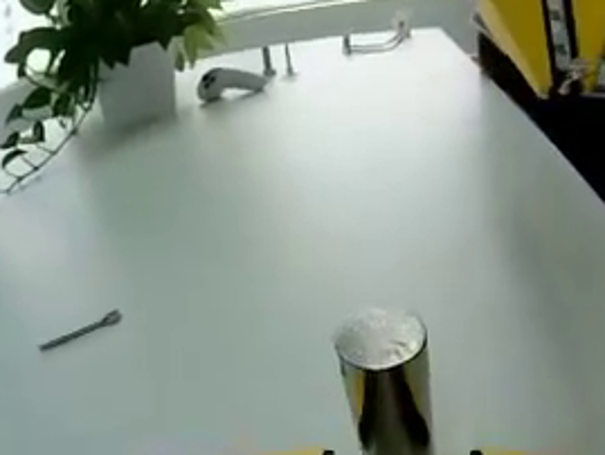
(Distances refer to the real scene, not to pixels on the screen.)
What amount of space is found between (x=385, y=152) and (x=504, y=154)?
103mm

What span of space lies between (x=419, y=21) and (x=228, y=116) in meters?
1.78

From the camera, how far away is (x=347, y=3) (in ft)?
7.03

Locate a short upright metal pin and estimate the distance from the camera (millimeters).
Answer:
[390, 408], 96 millimeters

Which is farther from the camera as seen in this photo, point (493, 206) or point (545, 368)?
point (493, 206)

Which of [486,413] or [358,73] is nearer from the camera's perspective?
[486,413]

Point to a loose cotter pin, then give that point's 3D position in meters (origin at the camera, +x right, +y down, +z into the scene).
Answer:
(79, 332), at (-0.125, 0.055, 0.237)

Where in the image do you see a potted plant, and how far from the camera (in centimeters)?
[113,12], 64.5 centimeters

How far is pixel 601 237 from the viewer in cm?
22.1

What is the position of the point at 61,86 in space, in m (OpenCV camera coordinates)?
(-0.379, -0.212, 0.643)

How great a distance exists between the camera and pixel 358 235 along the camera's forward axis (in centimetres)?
27.6

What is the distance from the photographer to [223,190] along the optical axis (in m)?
0.39

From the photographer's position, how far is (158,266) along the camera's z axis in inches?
11.37

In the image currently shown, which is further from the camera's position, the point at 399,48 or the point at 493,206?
the point at 399,48

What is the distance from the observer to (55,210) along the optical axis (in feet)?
1.47

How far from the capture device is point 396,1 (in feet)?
6.83

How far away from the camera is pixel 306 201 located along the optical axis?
335mm

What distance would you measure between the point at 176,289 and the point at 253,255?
0.163 ft

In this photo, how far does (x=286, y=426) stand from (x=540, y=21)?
0.15 metres

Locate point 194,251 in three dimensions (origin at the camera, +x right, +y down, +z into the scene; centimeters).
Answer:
(-7.0, 1.5, 29.9)
